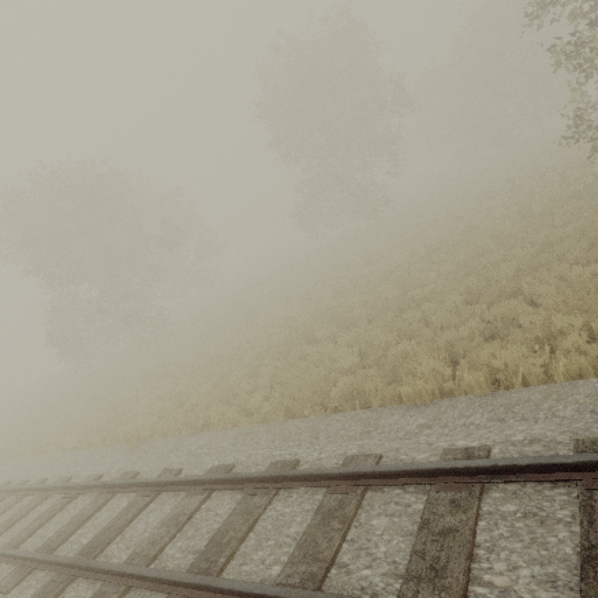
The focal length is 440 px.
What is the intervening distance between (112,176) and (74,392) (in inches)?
504

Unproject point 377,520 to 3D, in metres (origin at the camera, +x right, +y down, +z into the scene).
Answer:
(0.84, 2.31, 4.70)

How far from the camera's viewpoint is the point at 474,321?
860cm

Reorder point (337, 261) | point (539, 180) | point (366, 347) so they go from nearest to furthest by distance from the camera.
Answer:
point (366, 347)
point (539, 180)
point (337, 261)

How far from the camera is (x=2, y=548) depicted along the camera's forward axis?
27.1 feet

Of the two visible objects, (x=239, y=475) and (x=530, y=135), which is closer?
(x=239, y=475)

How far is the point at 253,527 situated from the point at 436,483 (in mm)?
2393

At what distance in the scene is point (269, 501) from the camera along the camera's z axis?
5.94 metres

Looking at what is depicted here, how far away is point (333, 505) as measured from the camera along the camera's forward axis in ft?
17.0

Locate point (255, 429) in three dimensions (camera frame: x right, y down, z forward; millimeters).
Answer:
(-809, 2517, 8811)

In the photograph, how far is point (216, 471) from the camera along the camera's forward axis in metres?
7.40

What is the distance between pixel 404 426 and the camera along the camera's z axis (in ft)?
20.7

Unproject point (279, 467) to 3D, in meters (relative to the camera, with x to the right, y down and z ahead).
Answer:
(-0.26, 2.42, 6.55)

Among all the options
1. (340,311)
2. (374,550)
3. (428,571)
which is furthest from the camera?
(340,311)

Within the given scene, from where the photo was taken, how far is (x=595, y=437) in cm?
417

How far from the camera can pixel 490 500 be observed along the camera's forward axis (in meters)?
4.20

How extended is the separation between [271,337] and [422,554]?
1183 centimetres

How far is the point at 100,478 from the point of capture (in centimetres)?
985

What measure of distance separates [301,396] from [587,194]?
11692 mm

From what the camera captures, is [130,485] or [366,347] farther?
[366,347]

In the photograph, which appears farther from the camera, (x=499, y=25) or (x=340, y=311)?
(x=499, y=25)
